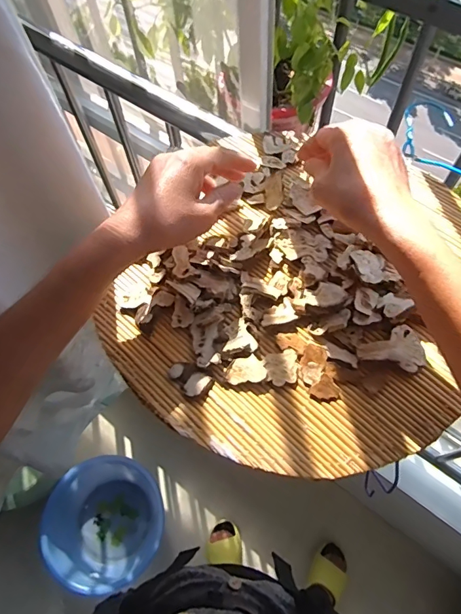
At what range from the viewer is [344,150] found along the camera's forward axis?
1.016 feet

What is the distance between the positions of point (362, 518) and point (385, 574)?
20.7cm

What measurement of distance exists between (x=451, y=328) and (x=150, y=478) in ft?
4.467

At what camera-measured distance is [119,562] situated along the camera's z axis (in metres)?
1.343

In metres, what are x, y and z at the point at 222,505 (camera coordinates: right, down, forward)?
(-0.028, 0.690, 1.455)

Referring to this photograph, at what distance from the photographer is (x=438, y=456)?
35.27 inches

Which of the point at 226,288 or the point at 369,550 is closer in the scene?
the point at 226,288

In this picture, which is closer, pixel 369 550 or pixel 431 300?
pixel 431 300

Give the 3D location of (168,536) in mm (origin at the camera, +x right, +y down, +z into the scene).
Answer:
(-206, 765, 1392)

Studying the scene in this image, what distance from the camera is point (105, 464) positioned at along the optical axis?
1426 mm

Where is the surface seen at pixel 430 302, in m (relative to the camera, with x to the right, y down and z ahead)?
(0.132, -0.003, 0.275)

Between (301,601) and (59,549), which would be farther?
(59,549)

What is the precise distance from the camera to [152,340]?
371mm

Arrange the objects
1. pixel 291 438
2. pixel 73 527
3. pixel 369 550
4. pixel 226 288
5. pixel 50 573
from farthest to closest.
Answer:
pixel 369 550
pixel 73 527
pixel 50 573
pixel 226 288
pixel 291 438

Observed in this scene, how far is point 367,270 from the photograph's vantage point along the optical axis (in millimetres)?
378

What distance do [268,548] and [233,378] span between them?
1.249 m

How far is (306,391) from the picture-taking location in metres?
0.340

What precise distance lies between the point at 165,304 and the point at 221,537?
120.4 centimetres

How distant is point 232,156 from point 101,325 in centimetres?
19.1

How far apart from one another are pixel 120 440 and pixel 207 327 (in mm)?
1323

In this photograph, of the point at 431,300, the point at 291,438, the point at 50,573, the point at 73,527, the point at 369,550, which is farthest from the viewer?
the point at 369,550

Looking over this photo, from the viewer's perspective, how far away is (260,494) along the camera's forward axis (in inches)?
56.84

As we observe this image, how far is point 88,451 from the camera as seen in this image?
150.9 centimetres
